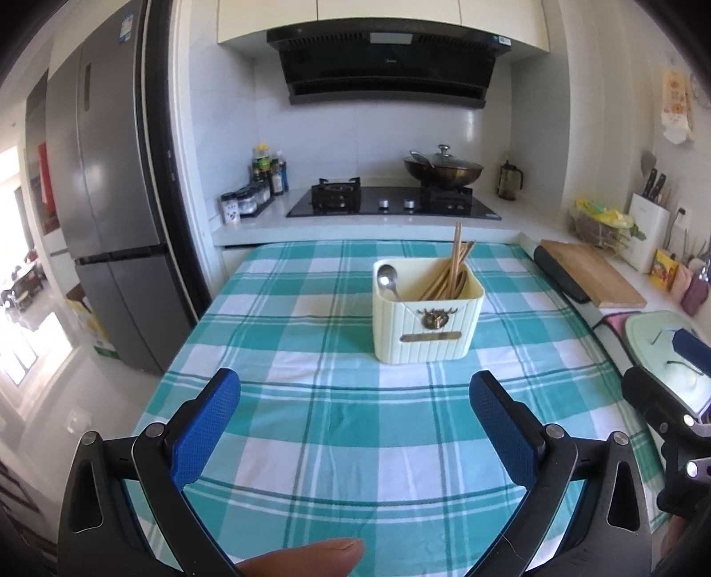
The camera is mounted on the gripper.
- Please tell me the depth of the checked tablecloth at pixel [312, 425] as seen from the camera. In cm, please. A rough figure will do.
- 34 cm
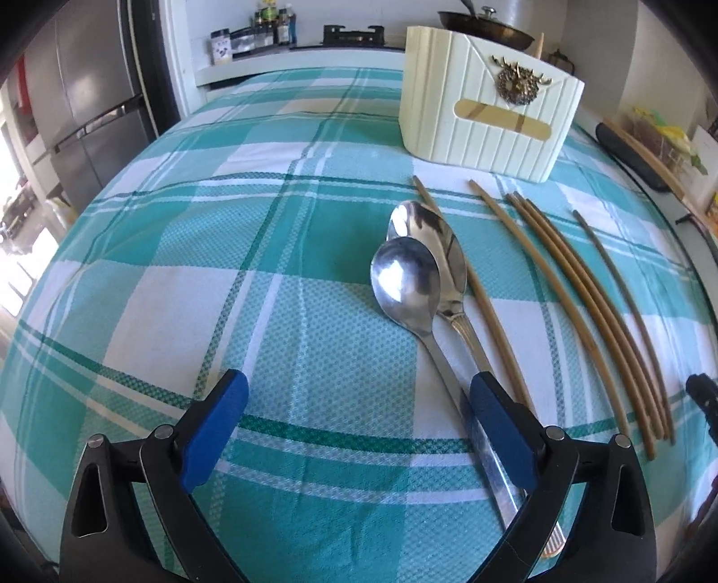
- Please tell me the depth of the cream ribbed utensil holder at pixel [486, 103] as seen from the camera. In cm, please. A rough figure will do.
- 17 cm
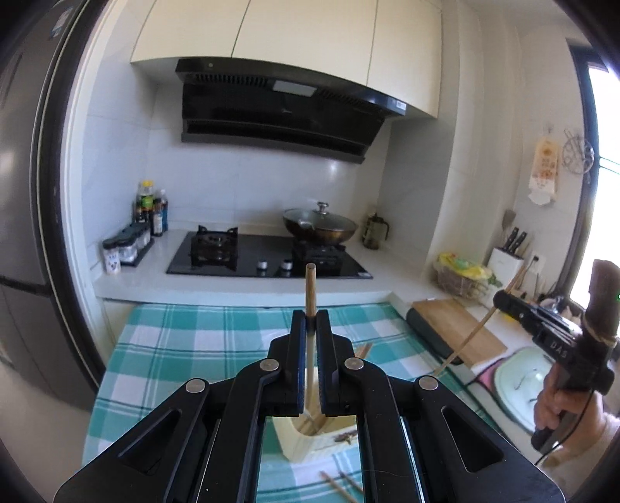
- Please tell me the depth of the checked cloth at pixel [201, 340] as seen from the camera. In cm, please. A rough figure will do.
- 53 cm
